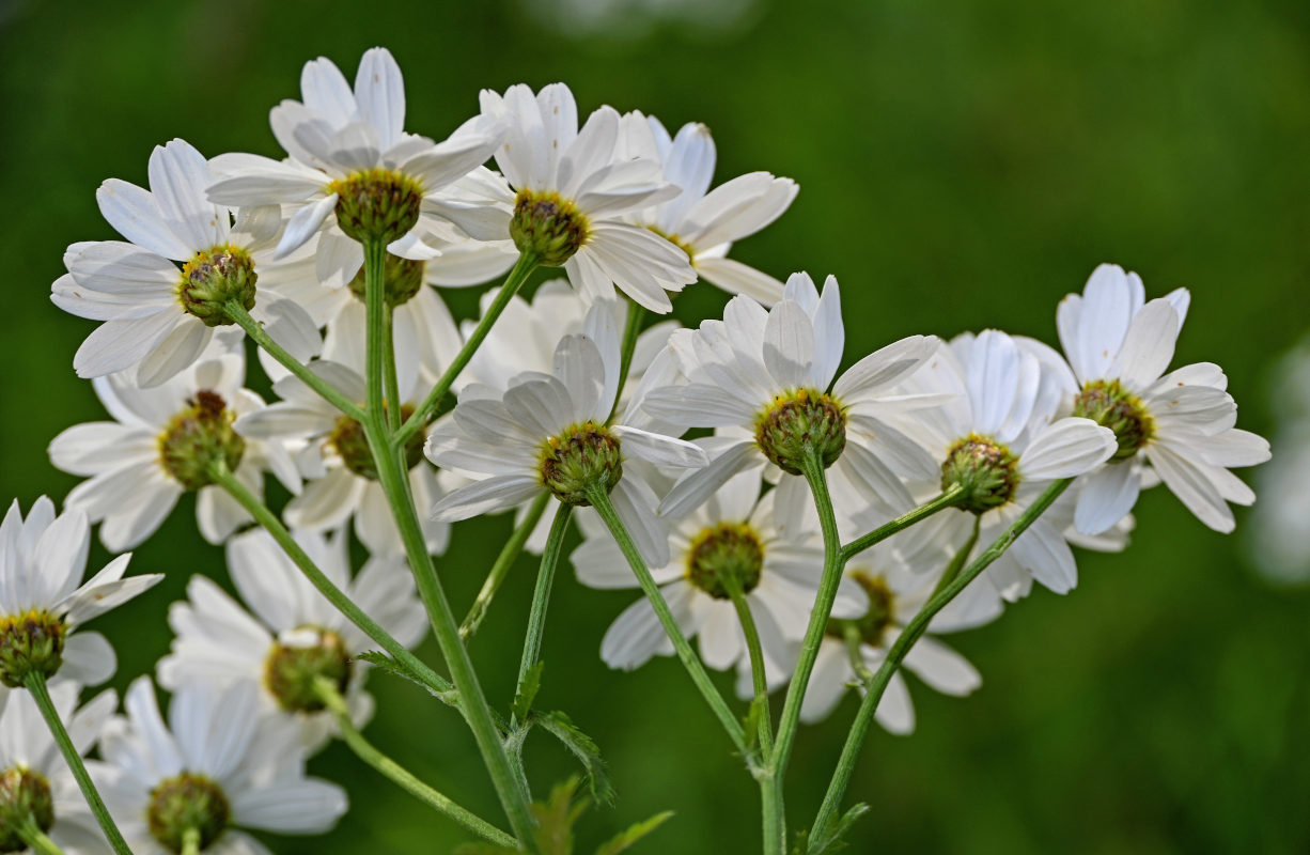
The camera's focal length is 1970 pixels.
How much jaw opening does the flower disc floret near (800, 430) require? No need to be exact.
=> ~1 centimetre
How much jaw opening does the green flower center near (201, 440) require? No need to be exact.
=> ~1 centimetre
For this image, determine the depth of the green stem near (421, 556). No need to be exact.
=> ~21 centimetres
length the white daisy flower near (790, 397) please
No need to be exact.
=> ~3 centimetres
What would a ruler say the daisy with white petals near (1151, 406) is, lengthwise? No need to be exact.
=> ~4 centimetres
